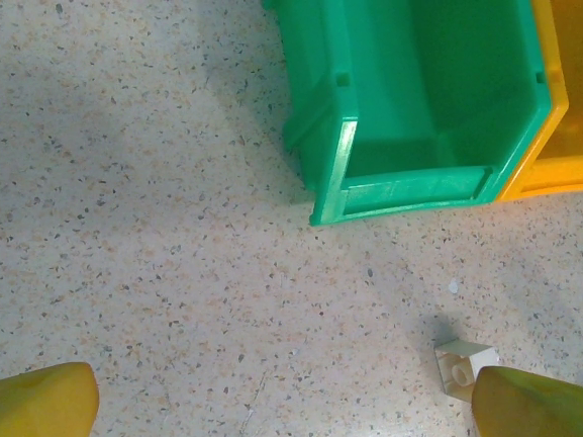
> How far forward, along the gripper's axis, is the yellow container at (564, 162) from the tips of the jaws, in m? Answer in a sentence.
The approach-axis offset between the TCP and the yellow container at (564, 162) is 0.177 meters.
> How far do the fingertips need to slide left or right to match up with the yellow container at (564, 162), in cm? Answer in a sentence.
In the left-right direction, the yellow container at (564, 162) is displaced from the claw by 17.6 centimeters to the right.
